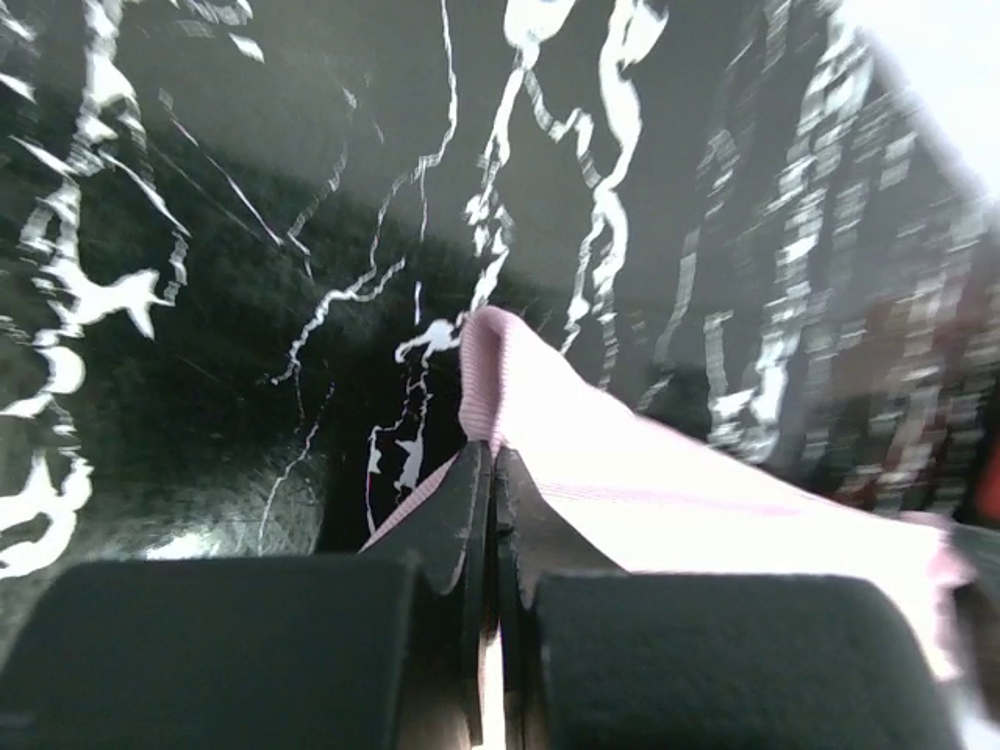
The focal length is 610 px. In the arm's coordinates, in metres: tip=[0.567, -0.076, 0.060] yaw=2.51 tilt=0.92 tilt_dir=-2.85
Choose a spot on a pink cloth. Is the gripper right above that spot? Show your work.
Pink cloth: at (688, 500)
Where the gripper would land: (409, 425)
Gap right in the image ≈ 0.094 m
Gap up in the image ≈ -0.035 m
Image right, in the arm's axes = (cos(yaw), sin(yaw)) = (cos(2.51), sin(2.51)) = (-0.807, 0.590)
Image up, in the arm's axes = (-sin(yaw), cos(yaw)) = (-0.590, -0.807)
Move = gap right × image right + gap up × image up = 0.094 × (-0.807, 0.590) + (-0.035) × (-0.590, -0.807) = (-0.055, 0.084) m
Target = tip + move = (0.567, -0.076) + (-0.055, 0.084) = (0.512, 0.008) m
Distance to move = √((-0.055)² + 0.084²) = 0.100 m
Lined up (within 0.02 m)? 0.100 ≥ 0.02, so no
